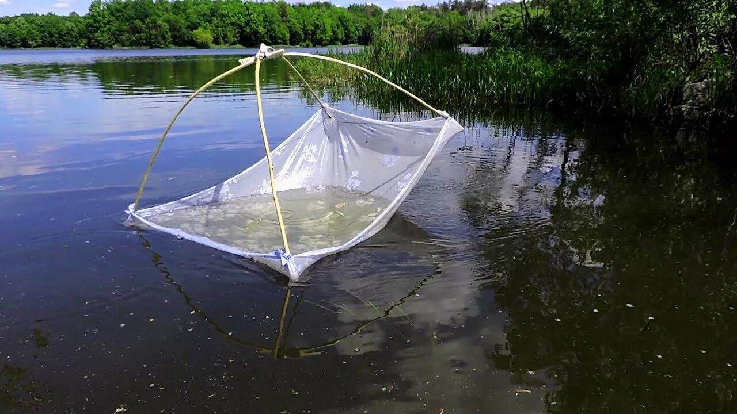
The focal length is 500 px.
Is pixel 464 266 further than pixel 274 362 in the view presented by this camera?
Yes

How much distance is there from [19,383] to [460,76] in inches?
398

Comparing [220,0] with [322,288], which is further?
[220,0]

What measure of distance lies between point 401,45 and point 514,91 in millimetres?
3338

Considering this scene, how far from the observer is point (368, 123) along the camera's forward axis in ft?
16.1

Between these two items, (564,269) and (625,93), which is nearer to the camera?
(564,269)

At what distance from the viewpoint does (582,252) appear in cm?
381

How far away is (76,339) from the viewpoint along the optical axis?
2.74 meters

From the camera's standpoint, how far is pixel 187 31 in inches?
2338

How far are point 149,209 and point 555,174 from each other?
440cm

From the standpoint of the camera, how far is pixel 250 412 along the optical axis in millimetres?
2229

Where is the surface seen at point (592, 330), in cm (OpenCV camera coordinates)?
(126, 69, 283)

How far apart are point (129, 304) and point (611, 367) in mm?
2757

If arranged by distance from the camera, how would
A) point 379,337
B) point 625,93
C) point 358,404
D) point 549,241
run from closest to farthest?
point 358,404 → point 379,337 → point 549,241 → point 625,93

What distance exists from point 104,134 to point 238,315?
6.46 metres

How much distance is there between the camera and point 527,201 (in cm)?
495

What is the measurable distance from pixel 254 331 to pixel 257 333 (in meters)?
0.02

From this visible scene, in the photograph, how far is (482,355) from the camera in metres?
2.61

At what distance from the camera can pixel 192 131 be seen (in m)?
8.43

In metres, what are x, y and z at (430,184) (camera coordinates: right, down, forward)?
(0.69, -0.24, 5.55)

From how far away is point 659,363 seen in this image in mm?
2551

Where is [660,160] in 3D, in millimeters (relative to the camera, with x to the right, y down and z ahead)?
(3852, -611, 6633)

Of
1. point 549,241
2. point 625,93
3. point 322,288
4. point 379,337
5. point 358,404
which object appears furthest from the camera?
point 625,93
